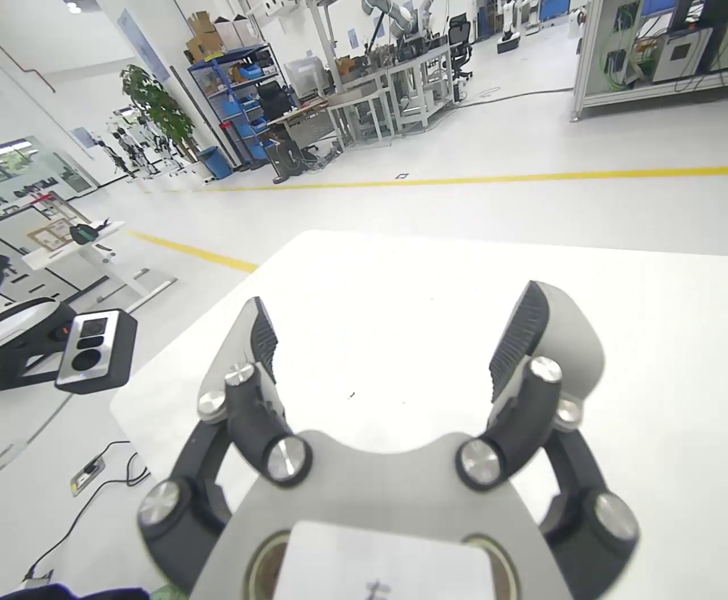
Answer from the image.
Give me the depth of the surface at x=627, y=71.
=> 2.164 meters
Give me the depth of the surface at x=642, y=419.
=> 0.258 meters
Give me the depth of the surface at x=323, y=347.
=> 0.443 meters
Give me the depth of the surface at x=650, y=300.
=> 0.341 meters
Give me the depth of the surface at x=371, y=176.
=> 2.936 meters
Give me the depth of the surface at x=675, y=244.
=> 1.187 meters
